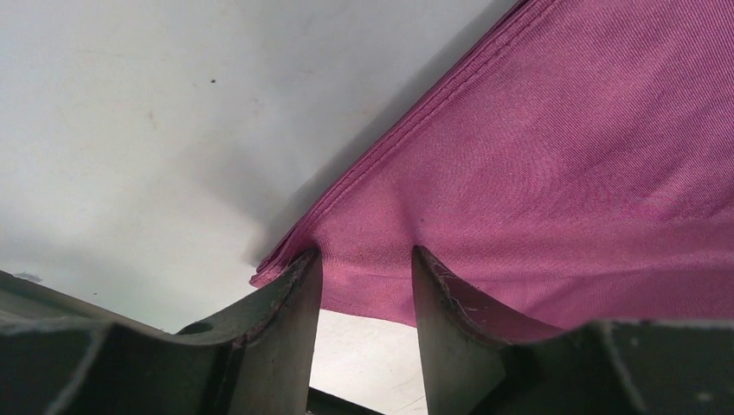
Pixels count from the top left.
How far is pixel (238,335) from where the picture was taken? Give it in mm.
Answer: It's about 58 mm away.
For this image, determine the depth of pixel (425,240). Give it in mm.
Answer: 155 mm.
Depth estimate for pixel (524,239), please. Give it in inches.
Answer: 6.5 in from the camera.
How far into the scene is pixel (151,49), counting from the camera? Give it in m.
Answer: Close to 0.088 m.
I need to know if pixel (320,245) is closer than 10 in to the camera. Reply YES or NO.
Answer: YES
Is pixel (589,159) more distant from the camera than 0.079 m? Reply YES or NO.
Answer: YES
